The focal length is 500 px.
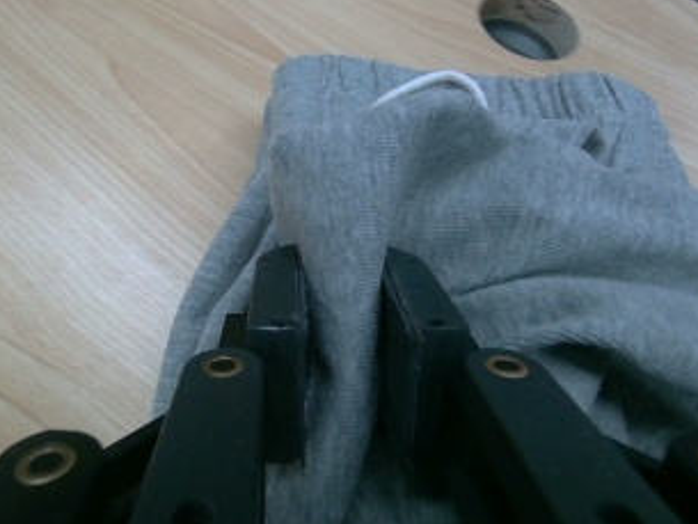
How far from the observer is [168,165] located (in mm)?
173

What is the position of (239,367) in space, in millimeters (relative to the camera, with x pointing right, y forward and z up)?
(-16, 69, -15)

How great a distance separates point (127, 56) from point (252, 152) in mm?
69

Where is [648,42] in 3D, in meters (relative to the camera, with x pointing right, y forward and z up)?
(0.145, 0.258, 0.108)

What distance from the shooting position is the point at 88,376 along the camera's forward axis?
13.8 cm

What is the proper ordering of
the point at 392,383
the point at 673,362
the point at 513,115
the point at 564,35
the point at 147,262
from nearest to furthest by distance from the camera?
1. the point at 392,383
2. the point at 673,362
3. the point at 147,262
4. the point at 513,115
5. the point at 564,35

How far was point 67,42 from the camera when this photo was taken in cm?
18.9

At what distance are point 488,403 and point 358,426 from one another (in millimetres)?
34

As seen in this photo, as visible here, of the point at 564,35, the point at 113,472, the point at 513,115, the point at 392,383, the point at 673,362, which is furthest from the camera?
the point at 564,35

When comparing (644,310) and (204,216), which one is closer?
(644,310)

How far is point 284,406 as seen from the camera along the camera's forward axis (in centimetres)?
7.7

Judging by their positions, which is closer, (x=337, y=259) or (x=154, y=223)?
(x=337, y=259)

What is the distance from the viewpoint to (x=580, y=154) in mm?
154

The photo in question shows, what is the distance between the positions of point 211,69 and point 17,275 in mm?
109

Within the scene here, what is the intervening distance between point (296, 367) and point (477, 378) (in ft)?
0.085

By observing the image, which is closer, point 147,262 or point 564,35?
point 147,262

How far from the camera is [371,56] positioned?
0.715ft

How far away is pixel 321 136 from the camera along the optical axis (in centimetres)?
9.9

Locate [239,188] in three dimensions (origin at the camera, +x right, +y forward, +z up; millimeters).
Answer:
(-40, 175, 26)

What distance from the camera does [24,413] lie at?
13.0cm

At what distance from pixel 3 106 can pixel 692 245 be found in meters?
0.224

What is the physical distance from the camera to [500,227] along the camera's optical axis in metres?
0.130

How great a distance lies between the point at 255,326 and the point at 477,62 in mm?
196
